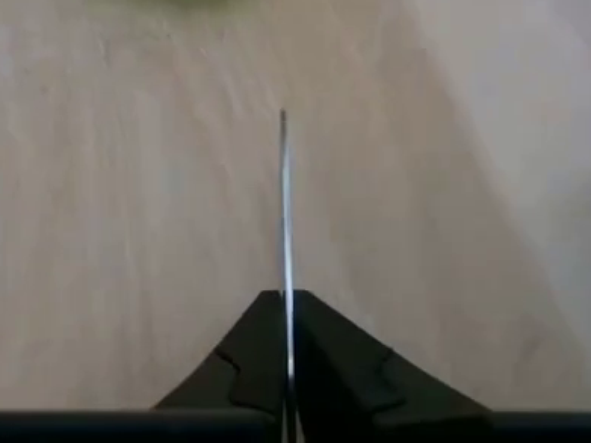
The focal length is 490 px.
distant one of the bench seen at (52, 224), pixel (434, 141): Pixel (434, 141)
camera range gap pixel (212, 79) over pixel (278, 393): 3.0 inches
pixel (556, 189) depth: 5.7 inches
pixel (163, 334) observed depth: 4.3 inches
pixel (295, 195) or pixel (371, 50) nearer camera: Pixel (295, 195)
